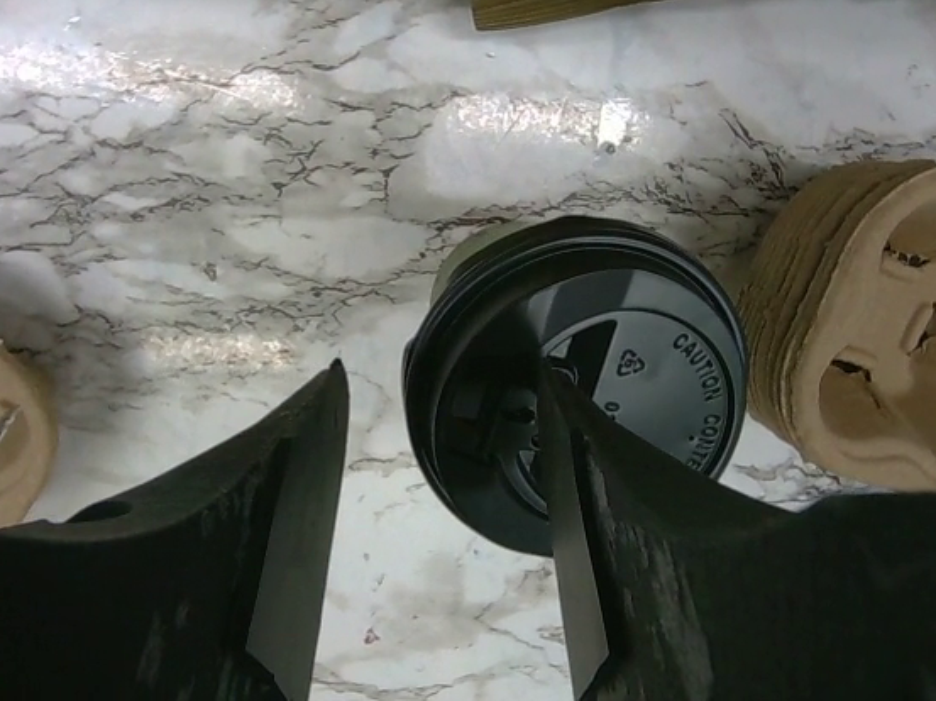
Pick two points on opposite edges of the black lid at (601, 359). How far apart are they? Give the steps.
Real size ≈ 8.3 cm
Edge pixels: (414, 447), (728, 301)
Size in the image = √((728 - 414)² + (447 - 301)²) = 346 px
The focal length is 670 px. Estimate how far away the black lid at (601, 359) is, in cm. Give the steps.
Depth = focal length · real size / size in the image = 670 · 8.3 / 346 = 16.1 cm
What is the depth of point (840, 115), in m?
0.273
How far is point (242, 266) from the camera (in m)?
0.261
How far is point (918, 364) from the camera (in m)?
0.252
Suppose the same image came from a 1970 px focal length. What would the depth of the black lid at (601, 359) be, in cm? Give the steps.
Depth = focal length · real size / size in the image = 1970 · 8.3 / 346 = 47.3 cm
